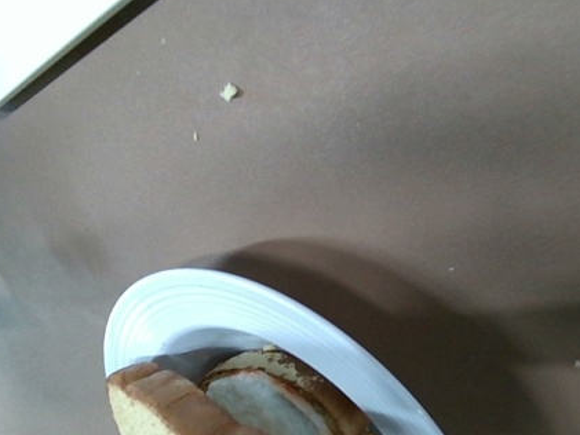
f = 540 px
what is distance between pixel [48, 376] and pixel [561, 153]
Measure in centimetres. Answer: Roughly 42.0 centimetres
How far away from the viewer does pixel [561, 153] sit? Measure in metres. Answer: Roughly 0.147 metres
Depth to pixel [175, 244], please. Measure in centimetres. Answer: Roughly 27.2 centimetres
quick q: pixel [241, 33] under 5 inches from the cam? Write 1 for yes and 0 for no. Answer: 0
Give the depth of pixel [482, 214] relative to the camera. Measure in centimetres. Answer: Roughly 16.8 centimetres
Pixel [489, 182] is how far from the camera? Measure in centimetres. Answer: Roughly 16.3 centimetres
